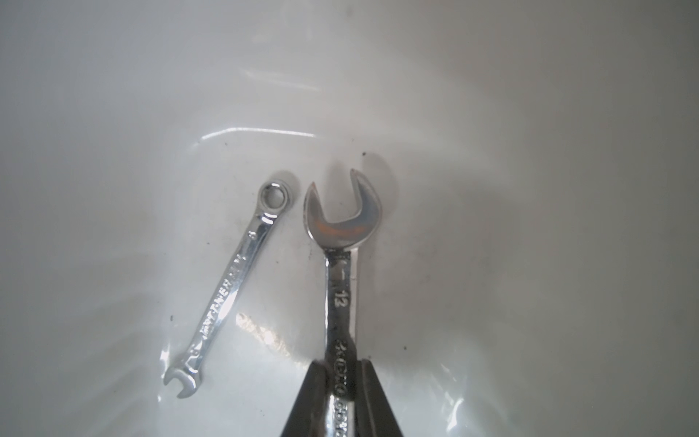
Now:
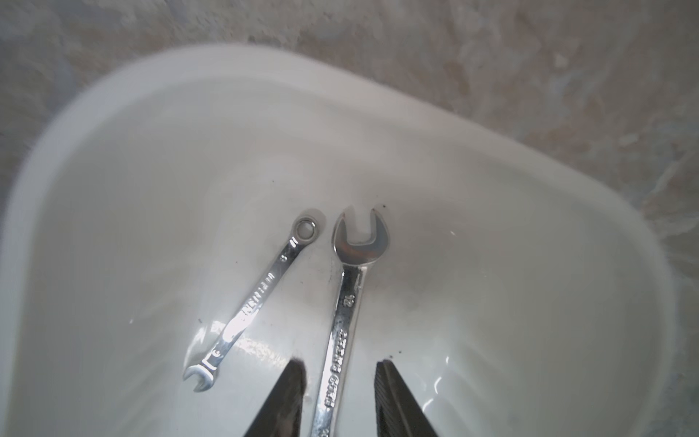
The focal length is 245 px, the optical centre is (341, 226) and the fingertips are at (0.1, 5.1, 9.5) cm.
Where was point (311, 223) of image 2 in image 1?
[281, 189]
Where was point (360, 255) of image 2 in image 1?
[344, 234]
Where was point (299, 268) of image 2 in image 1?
[272, 245]
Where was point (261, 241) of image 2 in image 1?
[222, 216]
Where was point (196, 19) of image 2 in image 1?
out of view
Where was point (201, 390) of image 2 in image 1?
[185, 396]
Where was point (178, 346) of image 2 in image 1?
[150, 347]
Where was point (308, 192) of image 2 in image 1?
[272, 150]
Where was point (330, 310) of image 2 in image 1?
[317, 298]
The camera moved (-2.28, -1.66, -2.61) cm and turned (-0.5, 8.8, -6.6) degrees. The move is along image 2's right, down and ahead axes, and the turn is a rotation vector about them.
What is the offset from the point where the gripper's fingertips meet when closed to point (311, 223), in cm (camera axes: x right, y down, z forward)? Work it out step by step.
In image 1: (281, 189)
Lens distortion: small
Without the rotation = (281, 189) rotated by (0.5, -8.8, 6.6) degrees = (244, 176)
Parallax in x = 244 - 311 = -67 px
Pixels from centre = 244 - 341 = -97 px
Depth = (focal length · move right - pixels from centre · move ahead) / parallax = (245 · (-2.28) - (-97) · (-2.61)) / (-67) = (-558.6 - 253.17) / (-67) = -811.77 / (-67) = 12.1 cm
Right of the camera = (x - centre x) · depth / focal length = (311 - 341) · 12.1 / 245 = -1.5 cm
Down from the camera = (y - centre y) · depth / focal length = (223 - 226) · 12.1 / 245 = -0.1 cm
Offset = (right, down, depth) - fingertips = (-1.5, -0.1, 12.1) - (0.1, 5.1, 9.5) = (-1.6, -5.2, 2.6) cm
If I closed now, would that point be between the fingertips? no
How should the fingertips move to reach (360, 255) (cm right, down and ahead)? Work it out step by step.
In image 1: (344, 234)
Lens distortion: small
Without the rotation = (344, 234) rotated by (0.5, -8.8, 6.6) degrees = (305, 230)
Parallax in x = 305 - 360 = -55 px
Pixels from centre = 305 - 341 = -36 px
Depth = (focal length · move right - pixels from centre · move ahead) / parallax = (245 · (-2.28) - (-36) · (-2.61)) / (-55) = (-558.6 - 93.96) / (-55) = -652.56 / (-55) = 11.9 cm
Right of the camera = (x - centre x) · depth / focal length = (360 - 341) · 11.9 / 245 = 0.9 cm
Down from the camera = (y - centre y) · depth / focal length = (255 - 226) · 11.9 / 245 = 1.4 cm
Offset = (right, down, depth) - fingertips = (0.9, 1.4, 11.9) - (0.1, 5.1, 9.5) = (0.8, -3.7, 2.4) cm
If I closed now, would that point be between the fingertips? no
